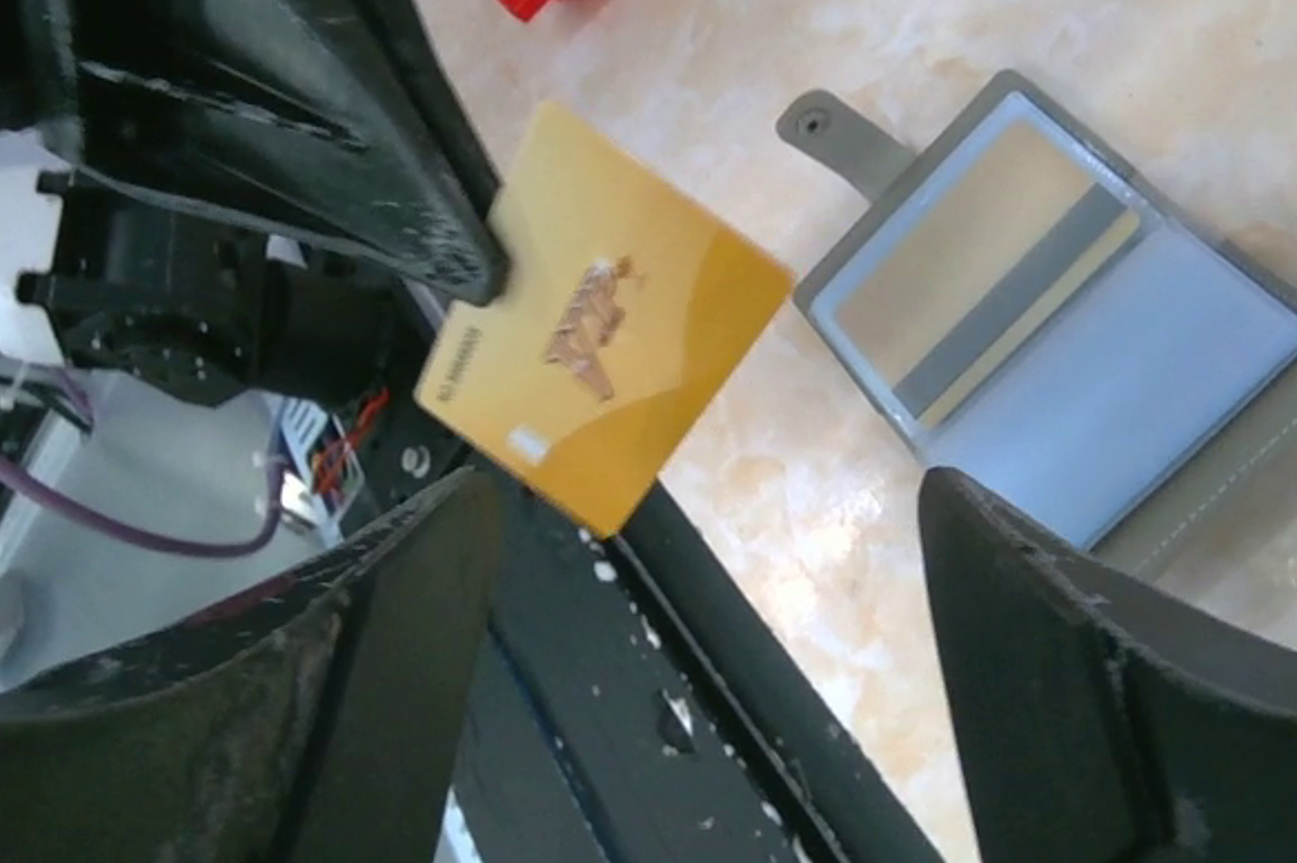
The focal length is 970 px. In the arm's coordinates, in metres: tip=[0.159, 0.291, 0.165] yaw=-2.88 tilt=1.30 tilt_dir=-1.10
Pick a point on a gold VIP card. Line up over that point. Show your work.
Gold VIP card: pixel (577, 370)
Where the gripper would land: (1046, 587)
Gap right in the picture ≈ -0.040 m
Gap up in the picture ≈ 0.029 m
Picture right, in the arm's axes = (cos(yaw), sin(yaw)) = (cos(-2.88), sin(-2.88)) = (-0.966, -0.259)
Picture up, in the arm's axes = (-sin(yaw), cos(yaw)) = (0.259, -0.966)
Move = gap right · picture right + gap up · picture up = -0.040 · (-0.966, -0.259) + 0.029 · (0.259, -0.966) = (0.046, -0.018) m
Target = tip + move = (0.159, 0.291) + (0.046, -0.018) = (0.205, 0.273) m
Length of the move = √(0.046² + (-0.018)²) = 0.049 m
Lined up already (within 0.02 m)? 0.049 ≥ 0.02, so no
